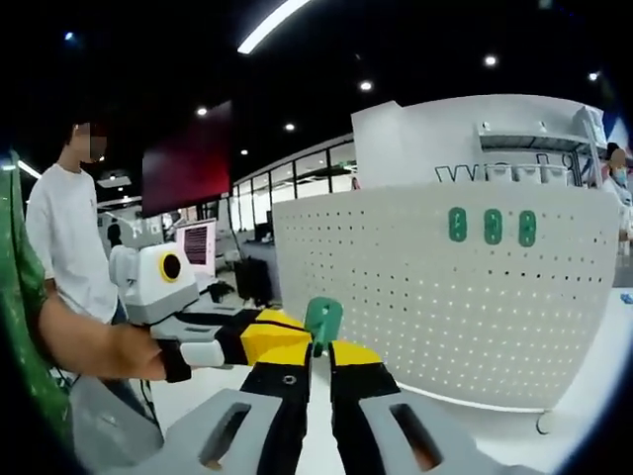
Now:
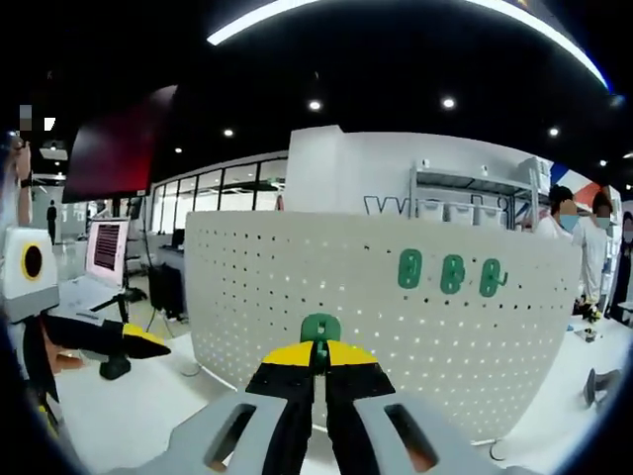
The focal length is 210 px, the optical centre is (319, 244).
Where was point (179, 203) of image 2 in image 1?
[255, 200]
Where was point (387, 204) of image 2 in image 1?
[458, 172]
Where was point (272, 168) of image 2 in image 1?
[341, 152]
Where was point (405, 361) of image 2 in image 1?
[458, 315]
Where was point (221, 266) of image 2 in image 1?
[306, 249]
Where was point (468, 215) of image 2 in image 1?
[535, 176]
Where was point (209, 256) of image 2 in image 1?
[296, 240]
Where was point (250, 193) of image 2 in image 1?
[325, 179]
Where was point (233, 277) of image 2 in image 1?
[319, 258]
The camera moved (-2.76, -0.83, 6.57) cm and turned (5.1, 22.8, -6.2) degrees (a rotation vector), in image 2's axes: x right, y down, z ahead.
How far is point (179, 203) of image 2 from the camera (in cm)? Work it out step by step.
Same point in image 1: (255, 200)
Lens distortion: too large to triangulate
Depth by eye ≈ 482.1 cm
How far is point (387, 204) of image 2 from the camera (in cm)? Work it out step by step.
Same point in image 1: (458, 172)
Lens distortion: too large to triangulate
Depth by eye ≈ 251.9 cm
